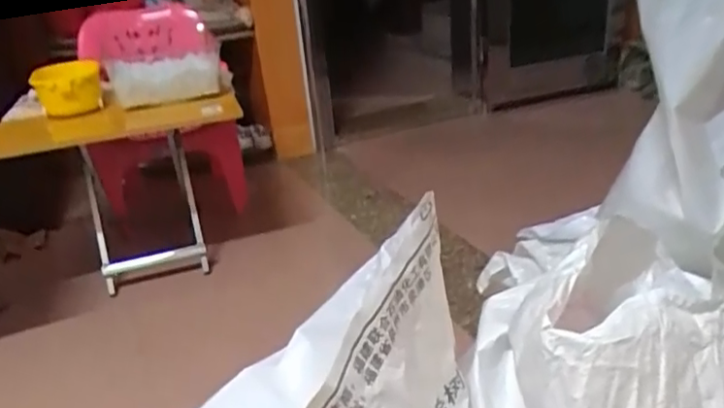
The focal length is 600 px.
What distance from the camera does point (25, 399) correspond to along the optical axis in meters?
1.444

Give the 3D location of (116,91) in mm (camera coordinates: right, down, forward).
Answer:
(-631, -289, 1547)

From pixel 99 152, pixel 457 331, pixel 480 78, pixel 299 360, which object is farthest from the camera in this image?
pixel 480 78

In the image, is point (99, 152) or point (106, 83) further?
point (99, 152)

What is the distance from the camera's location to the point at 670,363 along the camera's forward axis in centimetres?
58.5

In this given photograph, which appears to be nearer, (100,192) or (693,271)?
(693,271)

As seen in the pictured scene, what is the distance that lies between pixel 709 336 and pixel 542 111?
7.021 ft

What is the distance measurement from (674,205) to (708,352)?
336 millimetres

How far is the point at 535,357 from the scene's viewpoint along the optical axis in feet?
2.018

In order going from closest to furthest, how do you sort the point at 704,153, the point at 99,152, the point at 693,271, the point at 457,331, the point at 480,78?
the point at 704,153, the point at 693,271, the point at 457,331, the point at 99,152, the point at 480,78

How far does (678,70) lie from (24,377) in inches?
60.43

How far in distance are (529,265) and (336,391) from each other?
54.2 cm

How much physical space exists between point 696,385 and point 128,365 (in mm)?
1343

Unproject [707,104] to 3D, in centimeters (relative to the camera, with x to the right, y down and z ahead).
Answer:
(49.2, -14.1, 85.5)

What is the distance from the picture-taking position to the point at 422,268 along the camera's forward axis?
2.048 ft

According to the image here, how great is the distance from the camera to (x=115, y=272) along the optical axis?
1675 millimetres

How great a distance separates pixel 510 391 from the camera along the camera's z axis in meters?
0.719

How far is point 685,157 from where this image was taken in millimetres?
853

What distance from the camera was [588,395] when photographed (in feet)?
1.859

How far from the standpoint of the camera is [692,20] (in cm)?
77.0

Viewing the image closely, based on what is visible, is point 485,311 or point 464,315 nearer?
point 485,311

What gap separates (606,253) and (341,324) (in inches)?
13.08

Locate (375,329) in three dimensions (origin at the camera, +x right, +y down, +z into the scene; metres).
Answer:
(0.012, 0.120, 0.572)
